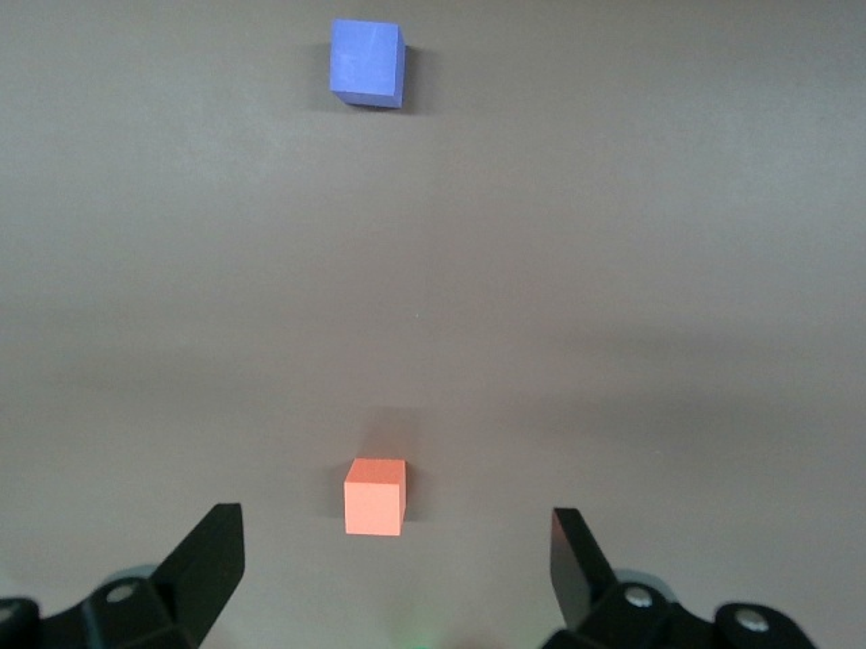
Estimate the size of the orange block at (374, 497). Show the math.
Physical size ≈ 8.4 cm
Opposite edges: (374, 459), (374, 534)
Size in pixels = 534 - 459 = 75 px
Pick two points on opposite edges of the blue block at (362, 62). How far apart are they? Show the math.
Physical size ≈ 6.6 cm
Opposite edges: (330, 61), (403, 65)
Size in pixels = sqrt((403 - 330)^2 + (65 - 61)^2) = 73 px
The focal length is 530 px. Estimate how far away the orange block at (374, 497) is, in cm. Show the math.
Distance = focal length * physical size / size in pixels = 530 * 8.4 / 75 = 59.4 cm
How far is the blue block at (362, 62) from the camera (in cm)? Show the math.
Distance = focal length * physical size / size in pixels = 530 * 6.6 / 73 = 47.9 cm
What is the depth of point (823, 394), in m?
0.582
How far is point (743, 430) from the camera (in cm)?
59.5
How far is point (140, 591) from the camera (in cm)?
10.7
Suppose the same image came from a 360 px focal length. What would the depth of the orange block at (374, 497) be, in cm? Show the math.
Distance = focal length * physical size / size in pixels = 360 * 8.4 / 75 = 40.3 cm
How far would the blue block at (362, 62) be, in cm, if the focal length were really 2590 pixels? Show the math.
Distance = focal length * physical size / size in pixels = 2590 * 6.6 / 73 = 234.2 cm
